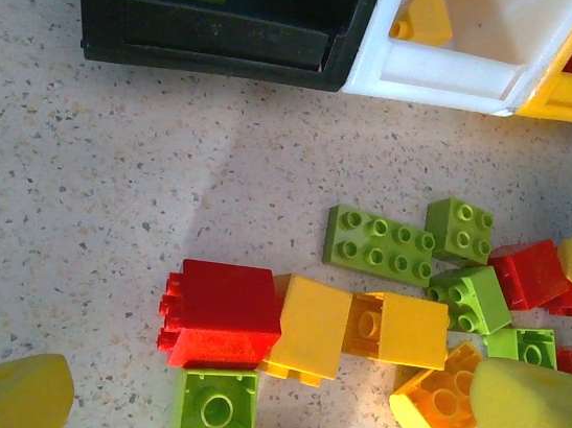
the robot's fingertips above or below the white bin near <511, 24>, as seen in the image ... below
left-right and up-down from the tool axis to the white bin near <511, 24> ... 5.6 in right / 2.8 in up
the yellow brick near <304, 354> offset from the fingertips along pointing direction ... 2.3 in
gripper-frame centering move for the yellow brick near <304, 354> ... 0.6 in right / 2.0 in down
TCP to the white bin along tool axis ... 8.0 in
